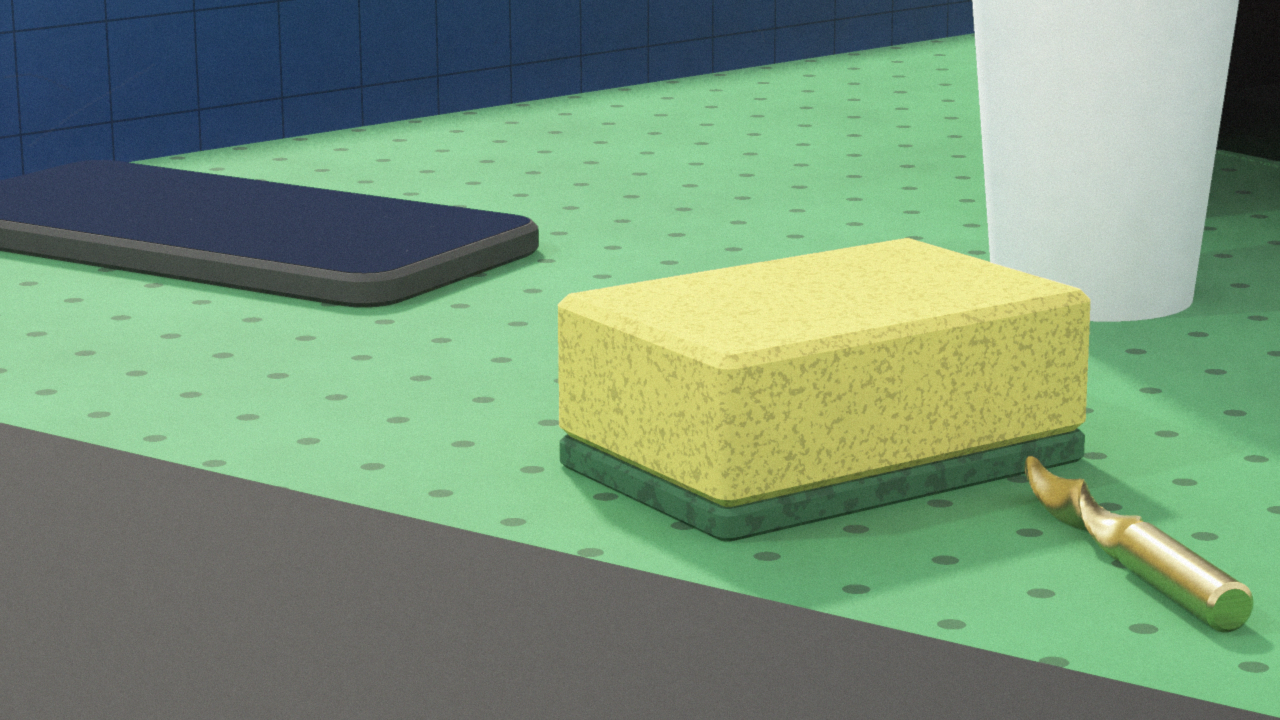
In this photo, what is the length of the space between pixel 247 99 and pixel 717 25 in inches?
8.68

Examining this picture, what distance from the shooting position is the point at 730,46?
3.611 feet

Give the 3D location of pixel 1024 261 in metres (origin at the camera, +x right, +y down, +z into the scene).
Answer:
(0.088, -0.022, 0.629)

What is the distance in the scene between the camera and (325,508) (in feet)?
1.52

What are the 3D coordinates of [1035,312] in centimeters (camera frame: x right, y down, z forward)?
(7.3, -0.9, 50.9)

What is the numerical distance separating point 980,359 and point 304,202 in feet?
0.85

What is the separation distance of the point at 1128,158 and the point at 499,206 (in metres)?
0.20

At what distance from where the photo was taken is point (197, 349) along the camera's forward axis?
60.5 centimetres

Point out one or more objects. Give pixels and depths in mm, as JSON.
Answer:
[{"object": "sponge", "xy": [820, 384], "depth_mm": 484}]

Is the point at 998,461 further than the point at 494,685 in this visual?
Yes

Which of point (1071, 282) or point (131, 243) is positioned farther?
point (131, 243)

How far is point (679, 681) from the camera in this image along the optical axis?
15.29 inches

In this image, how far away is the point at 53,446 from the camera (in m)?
0.50

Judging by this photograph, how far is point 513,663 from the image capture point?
395 mm

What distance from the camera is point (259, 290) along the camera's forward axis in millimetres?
653

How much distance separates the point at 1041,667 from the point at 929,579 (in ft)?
0.23

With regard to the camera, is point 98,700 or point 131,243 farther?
point 131,243

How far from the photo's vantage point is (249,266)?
65.2cm
